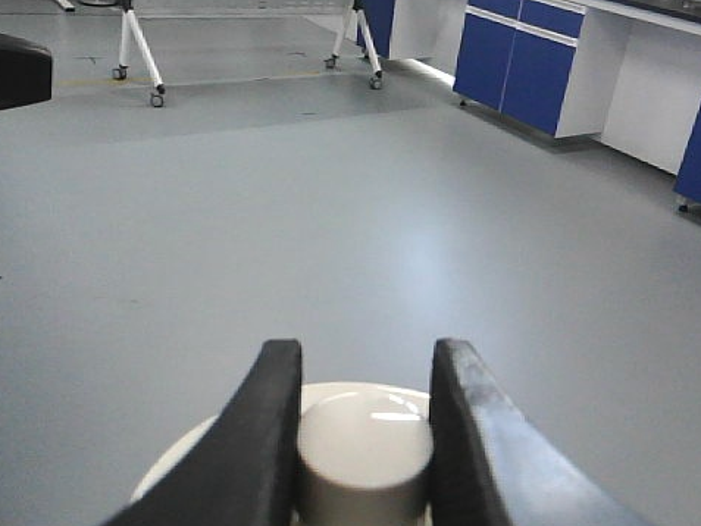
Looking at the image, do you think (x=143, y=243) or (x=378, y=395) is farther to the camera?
(x=143, y=243)

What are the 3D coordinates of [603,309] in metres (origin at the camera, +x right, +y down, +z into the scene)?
(0.777, 0.142, 2.239)

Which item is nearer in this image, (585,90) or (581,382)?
(581,382)

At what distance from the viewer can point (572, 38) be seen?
323.3cm

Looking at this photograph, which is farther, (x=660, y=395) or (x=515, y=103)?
(x=515, y=103)

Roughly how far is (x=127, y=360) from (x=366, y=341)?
0.604m

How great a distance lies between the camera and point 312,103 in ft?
12.333

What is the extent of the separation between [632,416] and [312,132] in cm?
204.7

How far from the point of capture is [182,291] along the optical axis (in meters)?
2.062

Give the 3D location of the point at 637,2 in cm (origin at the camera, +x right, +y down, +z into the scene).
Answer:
(117.9, -107.5, 292.4)

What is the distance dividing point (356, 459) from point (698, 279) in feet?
8.689

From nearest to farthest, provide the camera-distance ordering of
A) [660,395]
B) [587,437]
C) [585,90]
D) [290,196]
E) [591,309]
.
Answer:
[587,437] → [660,395] → [591,309] → [290,196] → [585,90]

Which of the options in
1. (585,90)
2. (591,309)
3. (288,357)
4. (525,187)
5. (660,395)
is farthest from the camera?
(585,90)

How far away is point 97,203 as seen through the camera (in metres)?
2.497

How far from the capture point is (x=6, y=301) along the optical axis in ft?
6.331

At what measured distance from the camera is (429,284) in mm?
2252

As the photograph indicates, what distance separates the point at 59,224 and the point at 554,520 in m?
2.459

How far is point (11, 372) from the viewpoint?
1.695 m

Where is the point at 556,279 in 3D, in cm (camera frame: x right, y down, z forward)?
(67.1, 5.5, 236.8)

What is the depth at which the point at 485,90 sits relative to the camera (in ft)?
12.381

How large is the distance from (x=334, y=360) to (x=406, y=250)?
2.227 feet

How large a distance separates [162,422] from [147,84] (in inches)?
104.08

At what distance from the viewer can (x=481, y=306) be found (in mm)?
2174
